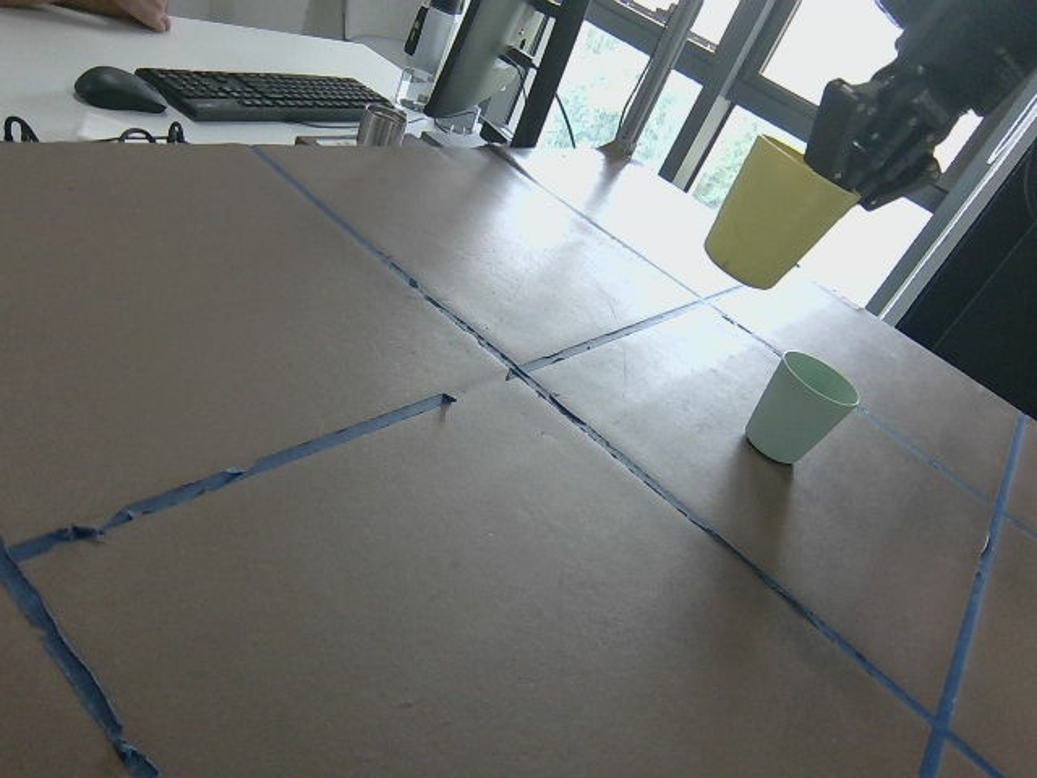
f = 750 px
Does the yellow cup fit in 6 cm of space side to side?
Nope.
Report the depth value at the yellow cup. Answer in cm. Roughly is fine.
Approx. 49 cm.
